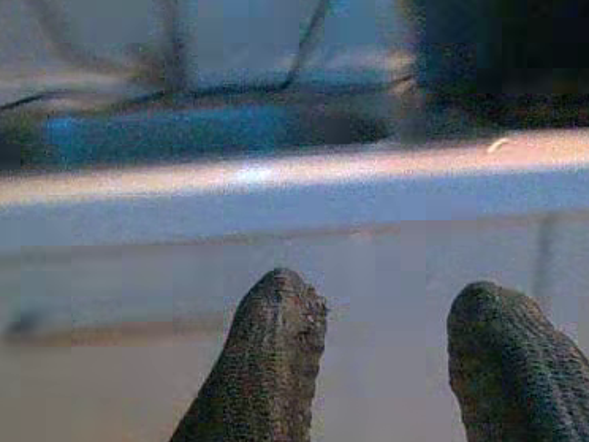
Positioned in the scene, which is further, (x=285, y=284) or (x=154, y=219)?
(x=154, y=219)

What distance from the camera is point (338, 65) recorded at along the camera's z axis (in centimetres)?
86.7

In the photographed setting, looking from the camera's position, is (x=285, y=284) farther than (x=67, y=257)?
No

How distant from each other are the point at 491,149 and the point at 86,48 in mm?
574

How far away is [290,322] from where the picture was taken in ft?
0.284

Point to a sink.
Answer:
(184, 135)

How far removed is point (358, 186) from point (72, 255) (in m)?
0.181

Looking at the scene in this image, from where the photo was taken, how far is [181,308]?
41.2cm

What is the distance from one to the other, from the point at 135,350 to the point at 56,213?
0.103 metres

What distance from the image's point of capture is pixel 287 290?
93mm

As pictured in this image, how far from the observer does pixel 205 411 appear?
0.070 m

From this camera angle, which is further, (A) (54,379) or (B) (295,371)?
(A) (54,379)

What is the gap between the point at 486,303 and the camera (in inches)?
3.38

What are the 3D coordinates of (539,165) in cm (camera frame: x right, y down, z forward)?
(16.1, -3.6, 41.3)

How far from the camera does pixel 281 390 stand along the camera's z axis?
7.3 cm

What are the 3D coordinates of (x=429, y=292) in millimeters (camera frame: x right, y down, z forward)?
(93, 49, 430)

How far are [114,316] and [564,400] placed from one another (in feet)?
1.230

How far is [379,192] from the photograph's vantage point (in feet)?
1.320
